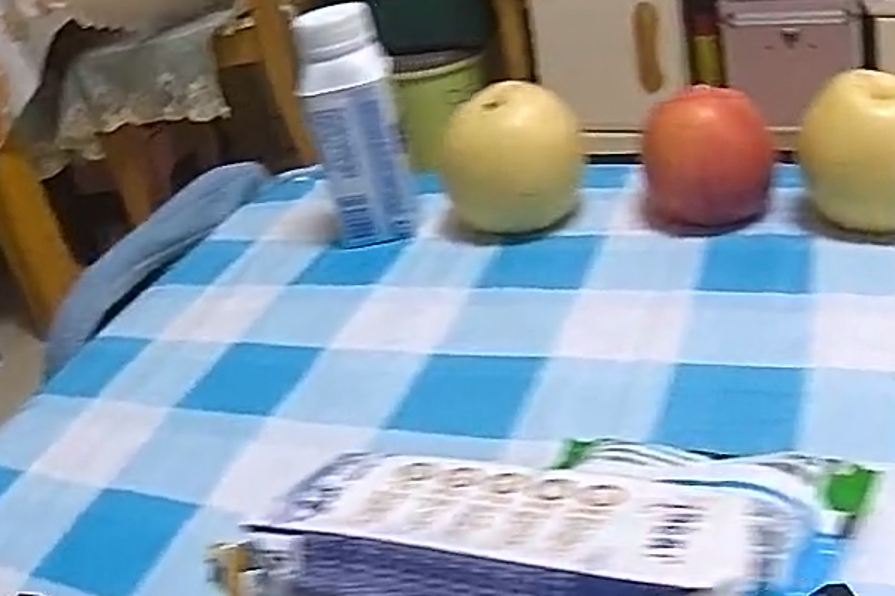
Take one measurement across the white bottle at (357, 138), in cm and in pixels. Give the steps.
Physical size ≈ 13.6 cm
Edges: (329, 5), (379, 241)
Size in the image = √((379 - 329)² + (241 - 5)²) = 241 px
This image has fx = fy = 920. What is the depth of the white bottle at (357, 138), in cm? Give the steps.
Distance = focal length · physical size / size in the image = 920 · 13.6 / 241 = 51.9 cm
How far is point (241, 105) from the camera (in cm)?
155.8
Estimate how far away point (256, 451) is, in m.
0.38
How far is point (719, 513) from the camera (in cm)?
23.2
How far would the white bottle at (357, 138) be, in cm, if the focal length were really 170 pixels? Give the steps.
Distance = focal length · physical size / size in the image = 170 · 13.6 / 241 = 9.6 cm
